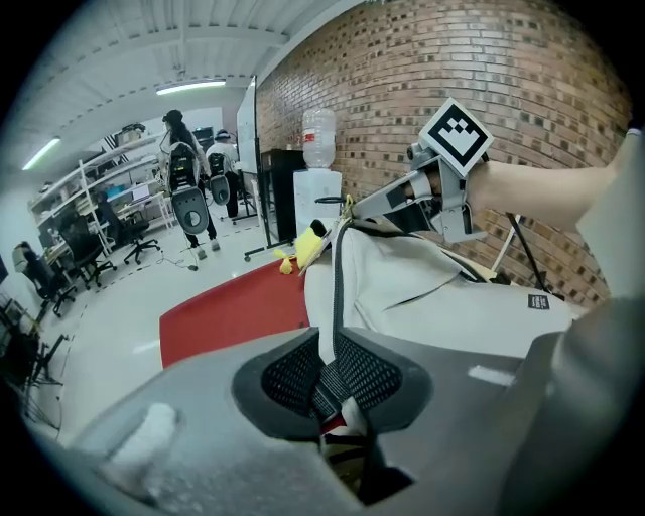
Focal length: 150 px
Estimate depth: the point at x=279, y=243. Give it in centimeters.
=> 172.0 cm
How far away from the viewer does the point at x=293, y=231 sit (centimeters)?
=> 179.3 cm
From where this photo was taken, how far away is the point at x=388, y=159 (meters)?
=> 0.894 m
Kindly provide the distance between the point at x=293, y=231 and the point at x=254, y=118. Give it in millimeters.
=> 1225 mm
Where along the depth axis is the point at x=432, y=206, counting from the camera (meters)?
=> 0.175 m
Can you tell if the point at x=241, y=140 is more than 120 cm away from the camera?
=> yes
